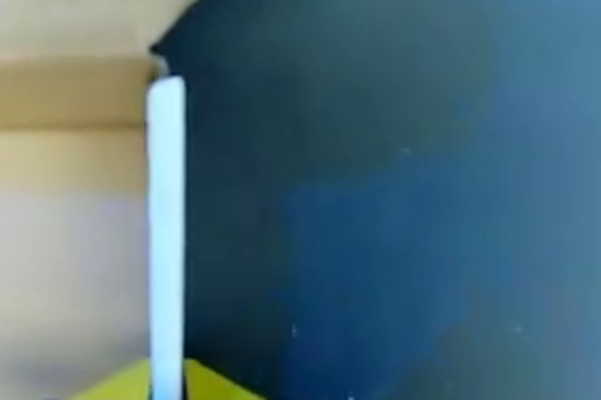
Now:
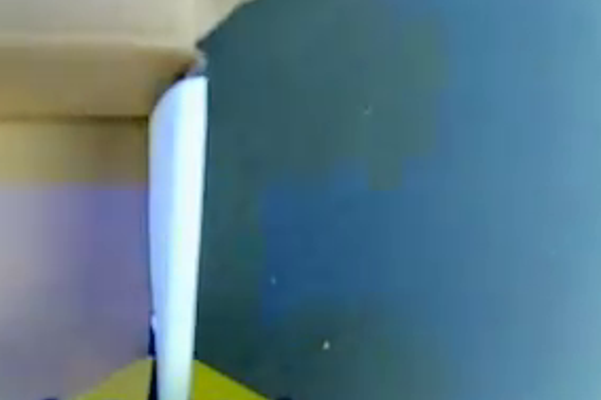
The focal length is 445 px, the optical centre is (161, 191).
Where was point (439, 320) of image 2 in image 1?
[485, 337]
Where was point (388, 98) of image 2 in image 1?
[413, 97]
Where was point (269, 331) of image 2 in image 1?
[286, 342]
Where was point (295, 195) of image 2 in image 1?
[309, 203]
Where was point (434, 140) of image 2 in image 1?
[471, 139]
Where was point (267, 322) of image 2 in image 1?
[283, 333]
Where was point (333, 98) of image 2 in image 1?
[349, 101]
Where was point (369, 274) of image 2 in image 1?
[398, 285]
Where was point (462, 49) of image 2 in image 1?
[499, 39]
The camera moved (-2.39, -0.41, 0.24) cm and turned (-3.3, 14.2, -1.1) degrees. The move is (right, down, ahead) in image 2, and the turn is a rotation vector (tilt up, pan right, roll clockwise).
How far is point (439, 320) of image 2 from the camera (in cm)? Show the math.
Same point in image 1: (485, 337)
Lens distortion: too large to triangulate
Depth by eye ≈ 12.3 cm
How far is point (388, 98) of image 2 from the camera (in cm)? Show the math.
Same point in image 1: (413, 97)
Lens distortion: too large to triangulate
Depth by eye ≈ 11.4 cm
